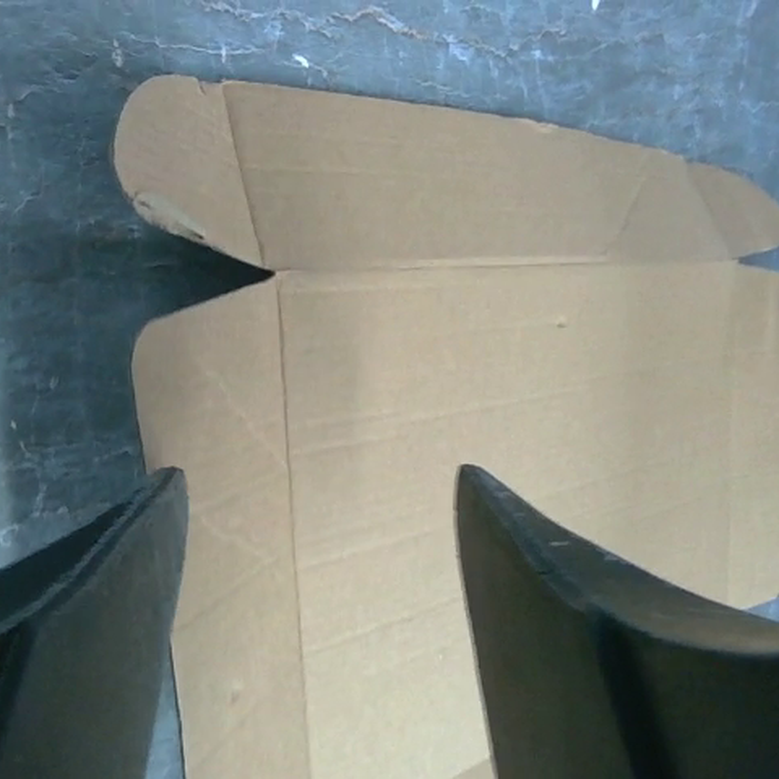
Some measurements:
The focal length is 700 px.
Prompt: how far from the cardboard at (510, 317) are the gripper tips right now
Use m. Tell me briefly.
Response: The cardboard at (510, 317) is located 0.132 metres from the end effector's fingertips.

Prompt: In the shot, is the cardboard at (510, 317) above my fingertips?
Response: Yes.

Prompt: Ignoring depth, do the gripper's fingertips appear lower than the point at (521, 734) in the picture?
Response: No.

